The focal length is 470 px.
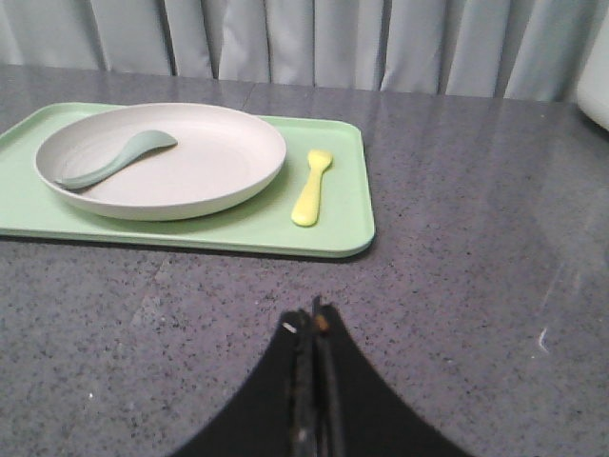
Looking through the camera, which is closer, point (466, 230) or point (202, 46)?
point (466, 230)

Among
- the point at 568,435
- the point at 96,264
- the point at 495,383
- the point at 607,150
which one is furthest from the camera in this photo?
the point at 607,150

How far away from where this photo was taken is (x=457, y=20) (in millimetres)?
671

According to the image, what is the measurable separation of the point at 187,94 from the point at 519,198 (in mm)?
454

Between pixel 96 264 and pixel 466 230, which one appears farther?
pixel 466 230

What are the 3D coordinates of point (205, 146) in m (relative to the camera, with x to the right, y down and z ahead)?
(-0.106, -0.078, 0.515)

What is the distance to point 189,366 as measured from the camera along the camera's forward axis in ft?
0.89

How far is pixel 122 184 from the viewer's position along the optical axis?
0.43 m

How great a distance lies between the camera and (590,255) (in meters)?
0.38

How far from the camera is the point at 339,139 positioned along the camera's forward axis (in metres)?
0.55

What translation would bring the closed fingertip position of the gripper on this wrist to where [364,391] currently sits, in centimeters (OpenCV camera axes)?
(0.7, -0.3, -4.0)

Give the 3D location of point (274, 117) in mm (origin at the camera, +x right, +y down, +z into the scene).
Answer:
(-33, -122, 572)

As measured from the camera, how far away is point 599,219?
0.43 meters

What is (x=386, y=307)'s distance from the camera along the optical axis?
31.9 cm

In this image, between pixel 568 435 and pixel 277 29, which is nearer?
pixel 568 435

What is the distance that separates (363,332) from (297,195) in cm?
17.3

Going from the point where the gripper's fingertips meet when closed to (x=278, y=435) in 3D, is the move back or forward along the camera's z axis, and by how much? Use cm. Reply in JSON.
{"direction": "back", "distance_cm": 5.1}

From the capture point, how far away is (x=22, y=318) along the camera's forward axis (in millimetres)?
296

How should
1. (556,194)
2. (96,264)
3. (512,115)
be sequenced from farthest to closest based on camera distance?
(512,115), (556,194), (96,264)

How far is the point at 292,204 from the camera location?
0.42 meters

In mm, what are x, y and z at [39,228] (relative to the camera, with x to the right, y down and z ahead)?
(-197, 8, 356)

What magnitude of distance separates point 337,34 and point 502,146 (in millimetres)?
288

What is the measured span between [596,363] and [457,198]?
0.650ft

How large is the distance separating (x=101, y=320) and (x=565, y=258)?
13.70 inches

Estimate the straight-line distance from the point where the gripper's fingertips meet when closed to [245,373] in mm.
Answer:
165

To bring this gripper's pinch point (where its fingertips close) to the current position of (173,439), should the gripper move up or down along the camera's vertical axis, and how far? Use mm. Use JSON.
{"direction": "down", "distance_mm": 77}

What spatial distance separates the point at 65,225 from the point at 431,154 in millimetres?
380
